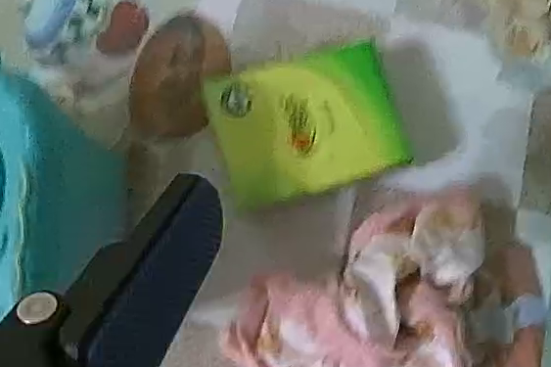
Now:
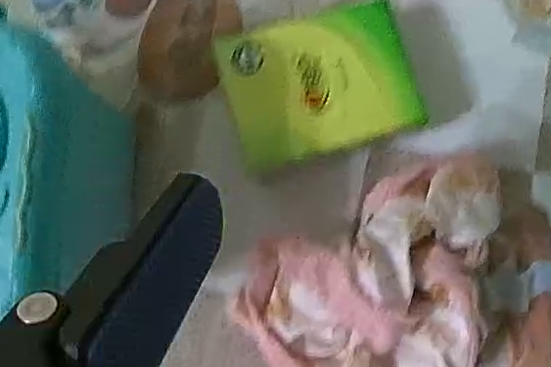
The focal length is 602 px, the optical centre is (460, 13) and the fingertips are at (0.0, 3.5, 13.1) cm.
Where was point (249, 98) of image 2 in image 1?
[237, 139]
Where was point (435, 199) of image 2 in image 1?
[419, 237]
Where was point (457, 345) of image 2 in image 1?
out of view
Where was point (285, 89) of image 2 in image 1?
[273, 131]
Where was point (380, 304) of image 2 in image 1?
[367, 338]
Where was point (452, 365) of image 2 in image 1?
out of view
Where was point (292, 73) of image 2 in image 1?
[279, 116]
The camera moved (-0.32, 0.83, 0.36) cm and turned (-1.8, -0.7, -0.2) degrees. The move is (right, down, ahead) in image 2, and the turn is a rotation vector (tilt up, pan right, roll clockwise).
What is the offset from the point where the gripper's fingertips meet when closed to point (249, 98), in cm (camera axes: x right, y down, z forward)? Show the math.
In image 1: (237, 139)
Lens distortion: too large to triangulate
Depth by eye ≈ 18.6 cm
Right of the camera ≈ -6.9 cm
Down from the camera ≈ 2.8 cm
From the fingertips = (right, down, depth) − fingertips = (-6.9, 2.8, 18.6) − (0.0, 3.5, 13.1) = (-6.9, -0.7, 5.5) cm
Between the fingers? no
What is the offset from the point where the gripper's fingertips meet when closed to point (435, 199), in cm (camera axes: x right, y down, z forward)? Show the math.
In image 1: (419, 237)
Lens distortion: too large to triangulate
Depth by eye ≈ 18.6 cm
Right of the camera ≈ -0.8 cm
Down from the camera ≈ 5.9 cm
From the fingertips = (right, down, depth) − fingertips = (-0.8, 5.9, 18.6) − (0.0, 3.5, 13.1) = (-0.8, 2.4, 5.5) cm
Between the fingers? no
